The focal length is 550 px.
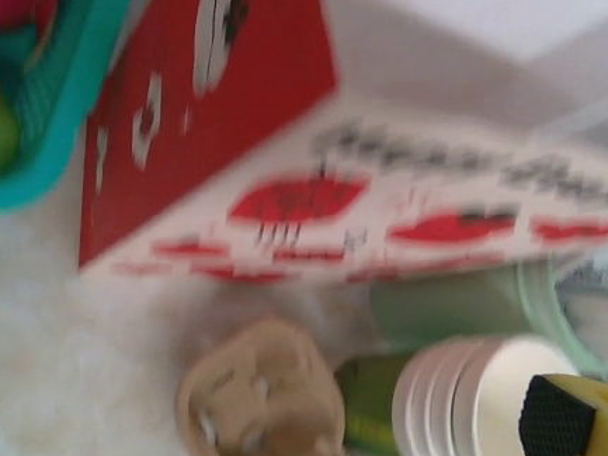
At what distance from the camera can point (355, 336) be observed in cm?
43.7

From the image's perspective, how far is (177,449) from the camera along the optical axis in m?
0.35

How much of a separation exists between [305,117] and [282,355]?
0.26 meters

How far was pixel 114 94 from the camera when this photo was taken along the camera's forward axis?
0.29 m

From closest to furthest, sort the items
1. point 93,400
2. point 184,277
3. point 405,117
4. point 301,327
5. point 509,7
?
1. point 405,117
2. point 509,7
3. point 93,400
4. point 184,277
5. point 301,327

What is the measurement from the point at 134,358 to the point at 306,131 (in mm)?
255

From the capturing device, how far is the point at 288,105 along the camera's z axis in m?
0.14

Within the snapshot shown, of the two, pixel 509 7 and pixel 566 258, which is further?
pixel 566 258

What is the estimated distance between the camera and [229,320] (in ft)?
1.25

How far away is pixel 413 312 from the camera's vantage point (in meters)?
0.41

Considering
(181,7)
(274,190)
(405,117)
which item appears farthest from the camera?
(181,7)

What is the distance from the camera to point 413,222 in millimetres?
229

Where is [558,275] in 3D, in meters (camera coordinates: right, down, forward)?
(0.141, 0.026, 0.323)

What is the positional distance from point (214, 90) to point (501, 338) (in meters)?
0.22

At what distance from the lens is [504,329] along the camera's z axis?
0.35 m

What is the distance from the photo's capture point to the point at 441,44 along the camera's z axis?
29.6cm

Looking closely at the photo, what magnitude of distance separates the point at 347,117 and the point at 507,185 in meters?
0.08

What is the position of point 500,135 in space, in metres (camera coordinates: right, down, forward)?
(0.050, -0.024, 0.146)

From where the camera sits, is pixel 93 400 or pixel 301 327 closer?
pixel 93 400

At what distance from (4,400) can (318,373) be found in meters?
0.19

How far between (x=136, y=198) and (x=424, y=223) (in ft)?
0.41

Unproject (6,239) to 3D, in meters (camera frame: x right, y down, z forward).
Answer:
(-0.177, 0.007, 0.313)

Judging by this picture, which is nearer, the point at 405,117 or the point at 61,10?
the point at 405,117
